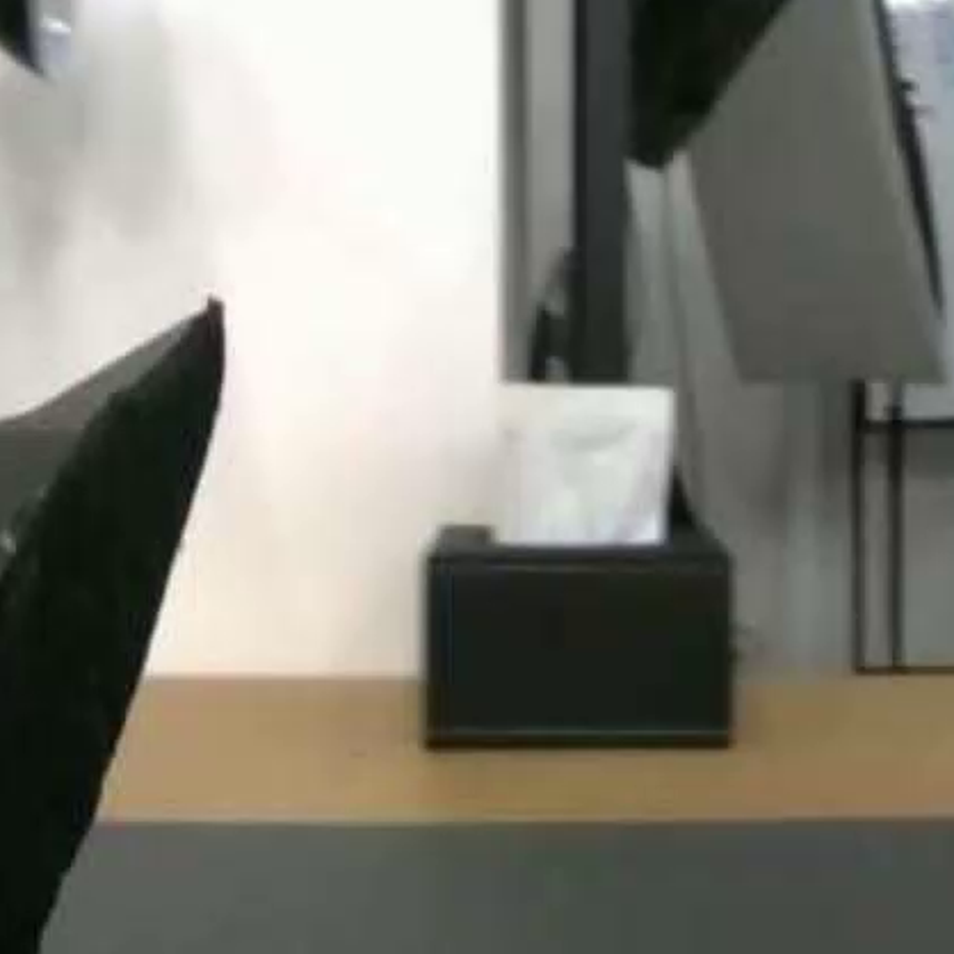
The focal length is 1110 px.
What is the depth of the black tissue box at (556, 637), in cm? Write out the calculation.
Physical size: about 19.2 cm
Edge pixels: (425, 637), (731, 637)
Apparent size = 731 - 425 = 306 px
Distance from the camera = focal length * physical size / apparent size = 1110 * 19.2 / 306 = 69.6 cm
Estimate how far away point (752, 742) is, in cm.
69.8
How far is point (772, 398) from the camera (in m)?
3.005
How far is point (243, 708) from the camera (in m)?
0.779
